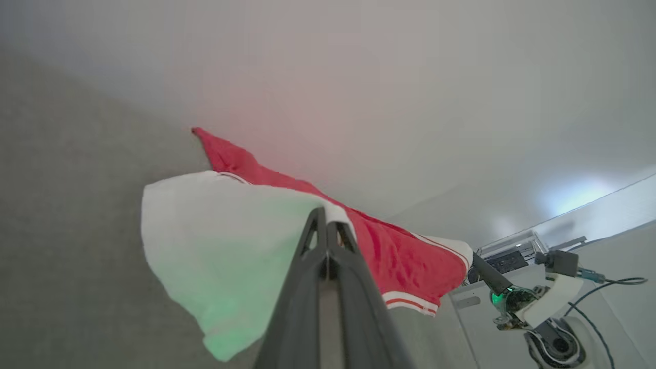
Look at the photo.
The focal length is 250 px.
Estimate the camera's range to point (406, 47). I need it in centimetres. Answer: Around 32.0 cm.
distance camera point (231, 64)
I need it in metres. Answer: I'd estimate 0.298 m.
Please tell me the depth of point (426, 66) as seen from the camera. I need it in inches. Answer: 13.7 in, roughly.
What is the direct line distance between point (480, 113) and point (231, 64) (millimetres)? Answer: Around 407 mm, point to point.
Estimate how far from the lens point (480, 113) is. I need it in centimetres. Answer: Depth: 43.8 cm.
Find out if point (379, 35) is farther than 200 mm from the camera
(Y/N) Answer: Y
